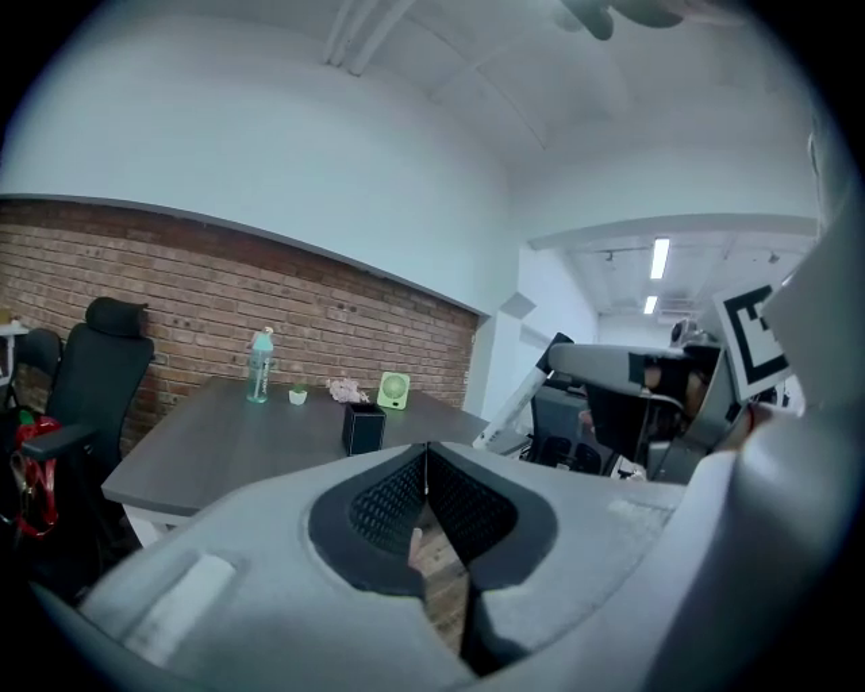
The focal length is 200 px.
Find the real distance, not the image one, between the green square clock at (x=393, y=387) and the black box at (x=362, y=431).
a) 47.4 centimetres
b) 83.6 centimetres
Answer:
a
